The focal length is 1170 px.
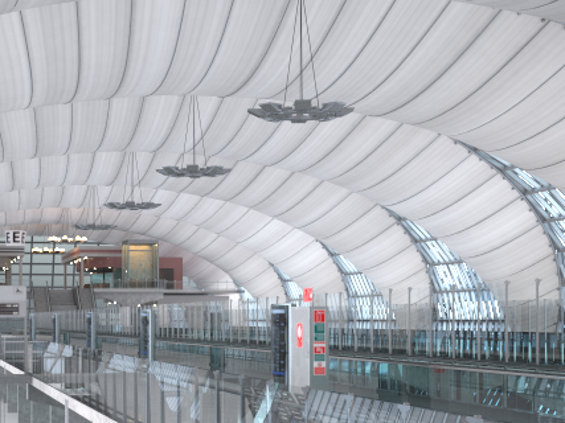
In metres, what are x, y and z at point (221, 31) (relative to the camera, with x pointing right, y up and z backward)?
(-2.47, 7.18, -47.62)

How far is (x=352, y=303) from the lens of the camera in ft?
84.9

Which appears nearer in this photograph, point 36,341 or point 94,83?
point 36,341

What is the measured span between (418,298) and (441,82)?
101 ft

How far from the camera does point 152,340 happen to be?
34452 millimetres

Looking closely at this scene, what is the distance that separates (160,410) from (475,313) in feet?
24.4

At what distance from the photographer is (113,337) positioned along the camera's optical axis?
4824 cm

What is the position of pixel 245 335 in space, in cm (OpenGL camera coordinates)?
(-108, -362, -3423)

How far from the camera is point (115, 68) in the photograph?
48599 millimetres

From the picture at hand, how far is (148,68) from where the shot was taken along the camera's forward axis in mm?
49265

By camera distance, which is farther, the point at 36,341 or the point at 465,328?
the point at 36,341

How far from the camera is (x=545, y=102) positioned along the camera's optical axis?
5293cm

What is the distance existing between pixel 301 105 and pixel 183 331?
9208 mm

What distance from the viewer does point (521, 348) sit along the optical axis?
736 inches

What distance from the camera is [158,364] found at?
14.8m

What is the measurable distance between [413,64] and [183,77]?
9.77 meters

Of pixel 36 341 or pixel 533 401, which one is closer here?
pixel 533 401

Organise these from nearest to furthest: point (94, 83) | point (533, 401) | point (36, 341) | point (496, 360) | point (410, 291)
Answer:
1. point (533, 401)
2. point (496, 360)
3. point (410, 291)
4. point (36, 341)
5. point (94, 83)

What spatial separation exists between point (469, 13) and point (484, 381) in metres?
33.7

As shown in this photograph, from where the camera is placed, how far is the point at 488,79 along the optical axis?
51.9m

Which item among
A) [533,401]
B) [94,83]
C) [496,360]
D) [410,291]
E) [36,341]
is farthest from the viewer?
[94,83]

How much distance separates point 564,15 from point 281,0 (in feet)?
37.4

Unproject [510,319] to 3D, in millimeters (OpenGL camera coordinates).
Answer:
(3625, -1741, -19097)
